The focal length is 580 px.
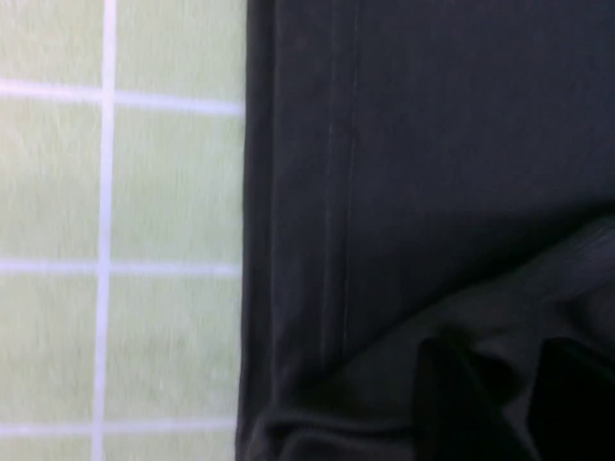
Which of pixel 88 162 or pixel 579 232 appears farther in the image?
pixel 579 232

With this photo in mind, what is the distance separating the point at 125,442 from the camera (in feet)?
0.478

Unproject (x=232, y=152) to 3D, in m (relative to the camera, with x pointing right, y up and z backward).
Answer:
(-0.019, 0.020, -0.144)

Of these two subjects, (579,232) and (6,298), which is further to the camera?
(579,232)

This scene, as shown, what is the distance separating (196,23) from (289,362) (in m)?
0.085

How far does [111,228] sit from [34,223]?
1.7 cm

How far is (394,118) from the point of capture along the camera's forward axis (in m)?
0.143

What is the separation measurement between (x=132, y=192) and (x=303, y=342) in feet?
0.182

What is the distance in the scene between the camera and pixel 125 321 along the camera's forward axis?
0.142 metres

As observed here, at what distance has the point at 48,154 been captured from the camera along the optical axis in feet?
0.434

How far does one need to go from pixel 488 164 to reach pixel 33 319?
0.119m

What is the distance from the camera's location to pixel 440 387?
99 mm

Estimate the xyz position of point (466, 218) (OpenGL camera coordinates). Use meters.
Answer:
(0.040, 0.003, -0.149)

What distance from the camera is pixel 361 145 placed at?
0.142 metres

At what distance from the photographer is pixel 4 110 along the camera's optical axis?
0.421ft

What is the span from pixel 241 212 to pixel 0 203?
0.183 ft

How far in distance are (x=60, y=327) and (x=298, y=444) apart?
2.57 inches

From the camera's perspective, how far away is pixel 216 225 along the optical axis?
0.475 feet

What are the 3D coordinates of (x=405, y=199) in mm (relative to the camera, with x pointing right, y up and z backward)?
(24, 8, -145)

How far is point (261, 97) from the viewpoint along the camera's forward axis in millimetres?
137
